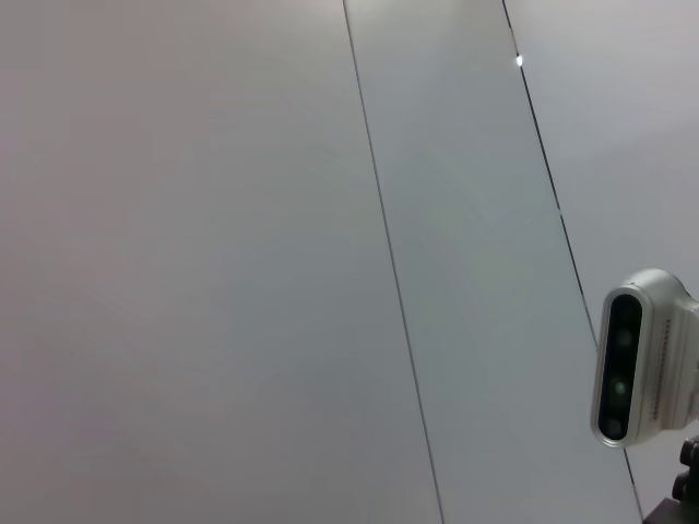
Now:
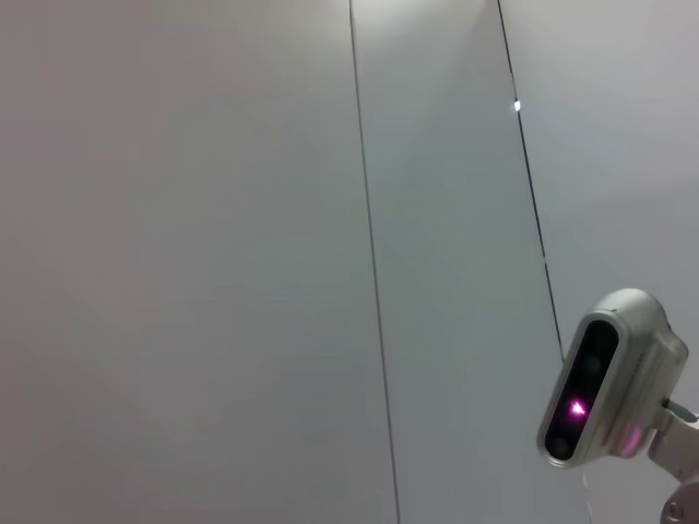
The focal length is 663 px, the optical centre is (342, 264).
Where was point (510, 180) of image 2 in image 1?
[520, 138]
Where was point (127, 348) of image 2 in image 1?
[164, 350]
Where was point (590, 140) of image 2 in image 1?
[596, 88]
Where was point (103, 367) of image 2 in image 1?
[144, 371]
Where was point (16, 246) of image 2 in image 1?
[47, 265]
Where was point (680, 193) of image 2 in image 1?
[693, 133]
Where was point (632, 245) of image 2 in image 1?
[649, 189]
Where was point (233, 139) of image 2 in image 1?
[240, 133]
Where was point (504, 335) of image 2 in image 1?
[529, 294]
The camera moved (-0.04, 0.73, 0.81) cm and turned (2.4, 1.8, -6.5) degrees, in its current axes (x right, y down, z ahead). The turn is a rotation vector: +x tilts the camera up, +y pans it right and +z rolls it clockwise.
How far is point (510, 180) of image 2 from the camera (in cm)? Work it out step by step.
Match in image 1: (520, 138)
Lens distortion: small
With the camera's turn undone = (520, 138) rotated by (-2.4, -1.8, 6.5) degrees = (508, 187)
Parallax in y = 187 - 180 = 7 px, too small to triangulate
Estimated depth ~ 80.7 cm
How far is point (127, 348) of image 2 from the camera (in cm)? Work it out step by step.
Match in image 1: (164, 350)
Lens distortion: small
With the camera's turn undone = (164, 350) rotated by (-2.4, -1.8, 6.5) degrees = (130, 357)
Parallax in y = 357 - 348 = 9 px, too small to triangulate
Estimated depth ~ 44.0 cm
